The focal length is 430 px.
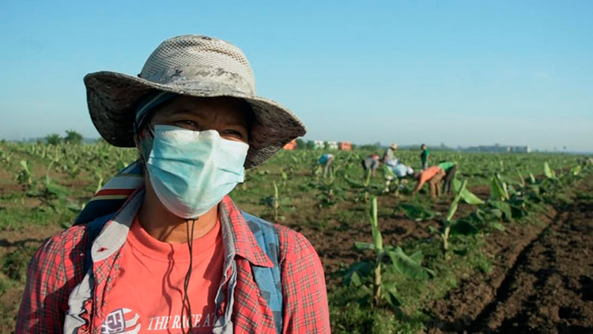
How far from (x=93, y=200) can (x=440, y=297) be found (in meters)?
4.29

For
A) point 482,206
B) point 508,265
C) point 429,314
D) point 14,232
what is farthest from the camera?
point 482,206

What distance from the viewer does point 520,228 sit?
836cm

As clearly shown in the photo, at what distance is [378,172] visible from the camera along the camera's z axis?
22.6 meters

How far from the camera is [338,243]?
7168 mm

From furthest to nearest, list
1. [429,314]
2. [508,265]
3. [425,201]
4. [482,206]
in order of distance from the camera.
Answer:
[425,201] → [482,206] → [508,265] → [429,314]

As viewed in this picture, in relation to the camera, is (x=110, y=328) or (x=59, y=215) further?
(x=59, y=215)

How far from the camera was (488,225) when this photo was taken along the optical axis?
764 centimetres

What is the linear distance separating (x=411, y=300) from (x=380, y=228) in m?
3.84

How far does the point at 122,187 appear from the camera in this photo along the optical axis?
1.57m

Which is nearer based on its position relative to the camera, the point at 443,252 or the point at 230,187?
the point at 230,187

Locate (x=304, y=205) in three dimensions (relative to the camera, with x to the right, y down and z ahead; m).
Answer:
(0.20, 1.01, 11.21)

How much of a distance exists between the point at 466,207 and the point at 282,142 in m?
10.6

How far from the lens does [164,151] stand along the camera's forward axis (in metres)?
1.40

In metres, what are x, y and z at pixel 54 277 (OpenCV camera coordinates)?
(-0.71, 0.32, 1.24)

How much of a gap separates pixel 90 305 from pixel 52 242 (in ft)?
0.79

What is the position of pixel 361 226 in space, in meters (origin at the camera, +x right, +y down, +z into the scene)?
(1.30, 1.19, 8.52)

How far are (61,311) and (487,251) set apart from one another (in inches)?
262

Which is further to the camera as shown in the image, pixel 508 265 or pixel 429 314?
pixel 508 265

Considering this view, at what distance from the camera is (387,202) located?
11.7 m

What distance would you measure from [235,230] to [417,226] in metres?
7.67

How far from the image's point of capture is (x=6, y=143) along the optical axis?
2944 centimetres

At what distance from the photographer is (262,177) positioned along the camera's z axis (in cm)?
1589
